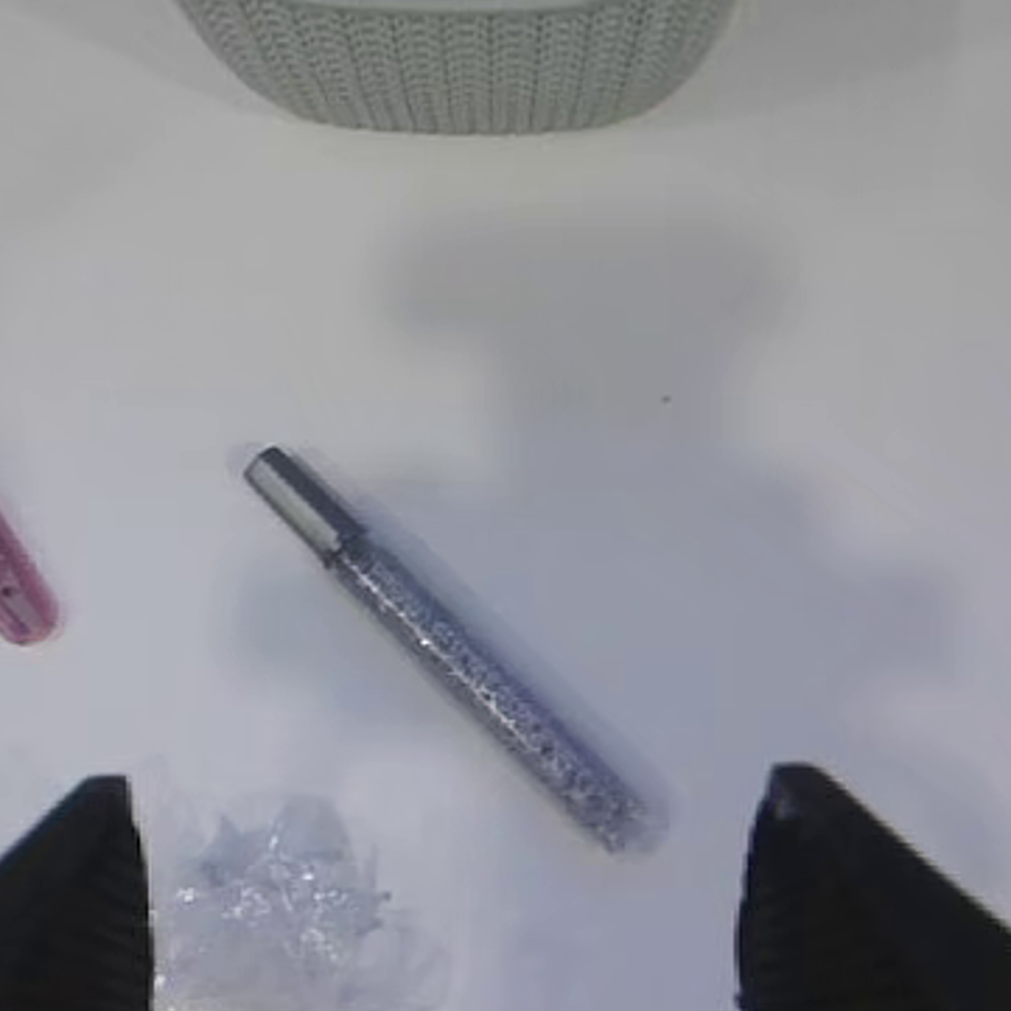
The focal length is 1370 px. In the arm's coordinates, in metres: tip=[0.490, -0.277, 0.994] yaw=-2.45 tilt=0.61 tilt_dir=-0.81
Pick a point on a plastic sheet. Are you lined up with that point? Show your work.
Plastic sheet: at (295, 936)
Where the gripper would land if lowered straight down: (468, 789)
Offset right in the image ≈ -0.040 m
Offset up in the image ≈ -0.033 m
Image right, in the arm's axes = (cos(yaw), sin(yaw)) = (cos(-2.45), sin(-2.45)) = (-0.770, -0.638)
Image up, in the arm's axes = (-sin(yaw), cos(yaw)) = (0.638, -0.770)
Move = offset right × image right + offset up × image up = -0.040 × (-0.770, -0.638) + (-0.033) × (0.638, -0.770) = (0.010, 0.051) m
New position = tip + move = (0.490, -0.277) + (0.010, 0.051) = (0.500, -0.226) m
Length of the move = √(0.010² + 0.051²) = 0.052 m
Lined up (within 0.02 m)? 0.052 ≥ 0.02, so no
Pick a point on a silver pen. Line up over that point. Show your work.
Silver pen: at (446, 642)
Where the gripper would land if lowered straight down: (468, 789)
Offset right in the image ≈ -0.004 m
Offset up in the image ≈ 0.034 m
Image right, in the arm's axes = (cos(yaw), sin(yaw)) = (cos(-2.45), sin(-2.45)) = (-0.770, -0.638)
Image up, in the arm's axes = (-sin(yaw), cos(yaw)) = (0.638, -0.770)
Move = offset right × image right + offset up × image up = -0.004 × (-0.770, -0.638) + 0.034 × (0.638, -0.770) = (0.025, -0.024) m
New position = tip + move = (0.490, -0.277) + (0.025, -0.024) = (0.515, -0.301) m
Length of the move = √(0.025² + (-0.024)²) = 0.035 m
Lined up before the move (within 0.02 m)? 0.035 ≥ 0.02, so no
